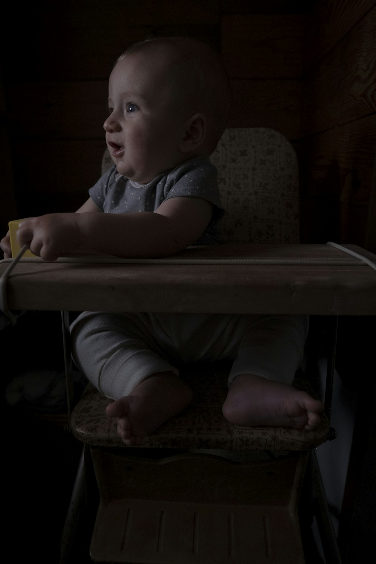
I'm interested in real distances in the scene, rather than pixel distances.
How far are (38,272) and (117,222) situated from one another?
0.12 m

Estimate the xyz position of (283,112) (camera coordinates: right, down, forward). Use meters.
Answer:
(0.28, -0.49, 1.27)

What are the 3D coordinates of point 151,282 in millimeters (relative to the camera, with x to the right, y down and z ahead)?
(-39, 1, 473)

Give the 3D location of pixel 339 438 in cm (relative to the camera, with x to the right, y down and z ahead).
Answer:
(34, 36, 100)

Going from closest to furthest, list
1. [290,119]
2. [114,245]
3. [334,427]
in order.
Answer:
[114,245] → [334,427] → [290,119]

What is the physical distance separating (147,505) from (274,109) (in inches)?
42.1

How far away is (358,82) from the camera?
2.89 feet

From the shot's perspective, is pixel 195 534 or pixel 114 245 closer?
pixel 114 245

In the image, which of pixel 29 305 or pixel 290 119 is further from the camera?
pixel 290 119

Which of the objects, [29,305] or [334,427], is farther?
[334,427]

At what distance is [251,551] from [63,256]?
1.71ft

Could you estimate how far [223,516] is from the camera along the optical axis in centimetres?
70

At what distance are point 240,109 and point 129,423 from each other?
994mm

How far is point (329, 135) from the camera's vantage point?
1.08m

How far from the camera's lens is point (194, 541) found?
2.25ft

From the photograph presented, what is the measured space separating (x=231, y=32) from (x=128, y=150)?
2.31ft

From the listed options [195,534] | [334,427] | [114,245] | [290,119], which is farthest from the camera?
[290,119]

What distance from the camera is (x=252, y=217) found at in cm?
110

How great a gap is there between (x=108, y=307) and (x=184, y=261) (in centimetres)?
13

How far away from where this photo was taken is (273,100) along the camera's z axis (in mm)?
1259

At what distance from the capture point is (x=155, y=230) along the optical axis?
59cm

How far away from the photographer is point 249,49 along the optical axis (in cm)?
122

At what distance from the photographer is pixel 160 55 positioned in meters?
0.71
